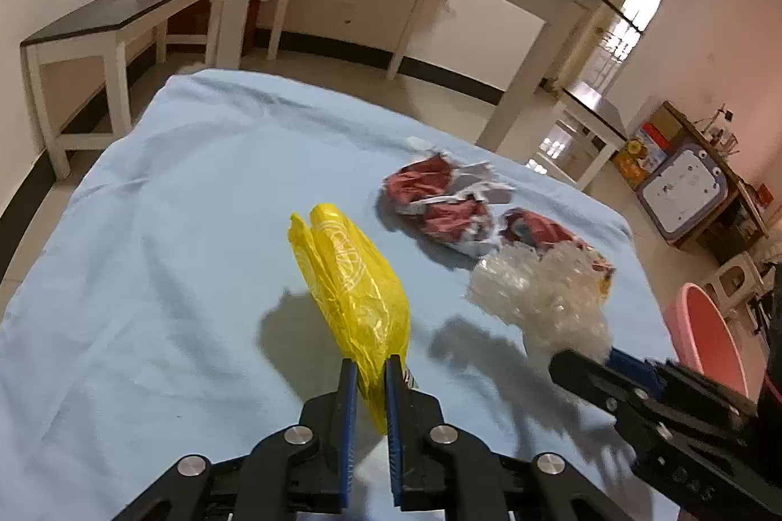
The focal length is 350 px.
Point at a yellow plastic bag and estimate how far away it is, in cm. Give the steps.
Position in the image: (352, 279)
Opposite edges: (329, 328), (404, 291)
Apparent size = √((404 - 329)² + (328 - 291)²) = 84 px
Physical size ≈ 3.4 cm
Depth = focal length · physical size / apparent size = 350 · 3.4 / 84 = 14.2 cm
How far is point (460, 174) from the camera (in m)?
0.230
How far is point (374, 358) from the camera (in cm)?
12.2
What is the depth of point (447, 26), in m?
1.449
